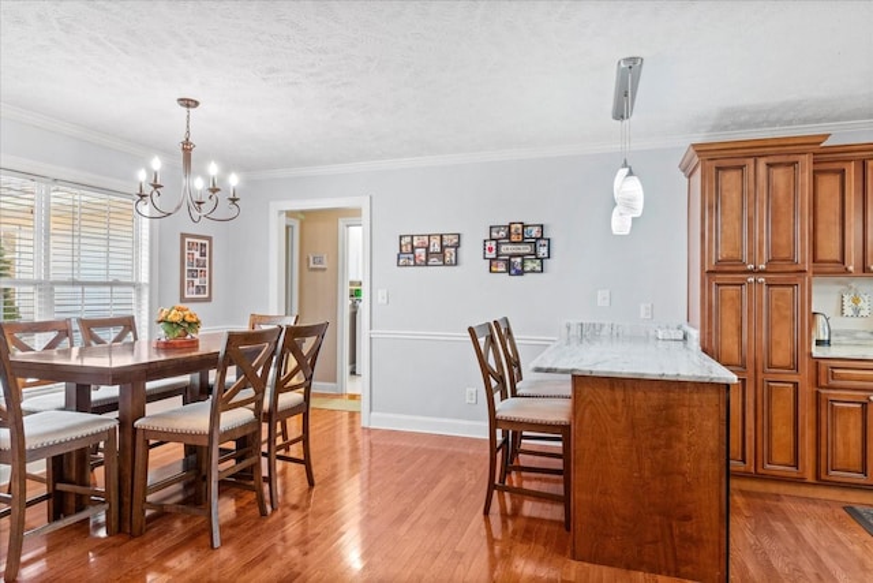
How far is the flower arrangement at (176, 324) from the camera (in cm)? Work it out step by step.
Edges: (156, 321), (201, 321)
Real span ≈ 26.5 cm
Apparent span = 201 - 156 = 45 px
Focal length ≈ 510 px
Depth = focal length · real span / apparent span = 510 · 26.5 / 45 = 300.3 cm
